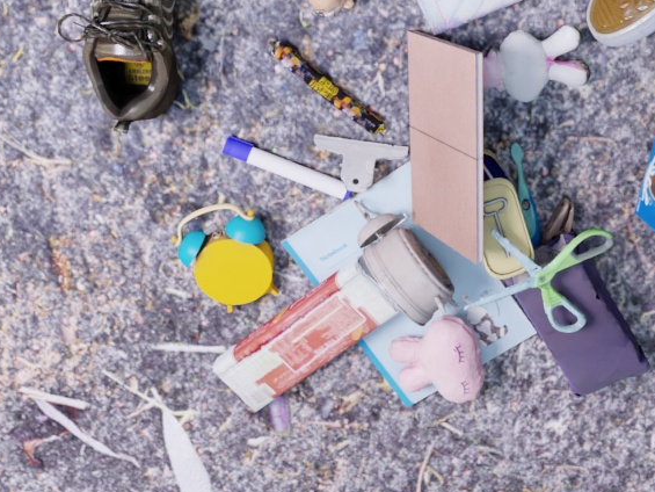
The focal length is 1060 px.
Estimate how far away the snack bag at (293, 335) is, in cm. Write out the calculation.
Edges: (230, 389), (376, 287)
Real size ~ 19.9 cm
Apparent size = sqrt((376 - 230)**2 + (389 - 287)**2) = 178 px
Distance = focal length * real size / apparent size = 1060 * 19.9 / 178 = 118.5 cm
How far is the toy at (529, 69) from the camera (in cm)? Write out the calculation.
Edges: (483, 68), (587, 68)
Real size ~ 10.7 cm
Apparent size = 587 - 483 = 104 px
Distance = focal length * real size / apparent size = 1060 * 10.7 / 104 = 109.1 cm
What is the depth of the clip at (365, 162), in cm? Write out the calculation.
Edges: (314, 141), (407, 156)
Real size ~ 10.0 cm
Apparent size = sqrt((407 - 314)**2 + (156 - 141)**2) = 94 px
Distance = focal length * real size / apparent size = 1060 * 10.0 / 94 = 112.8 cm
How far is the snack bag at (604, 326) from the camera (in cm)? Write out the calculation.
Edges: (555, 275), (615, 384)
Real size ~ 13.7 cm
Apparent size = sqrt((615 - 555)**2 + (384 - 275)**2) = 124 px
Distance = focal length * real size / apparent size = 1060 * 13.7 / 124 = 117.1 cm
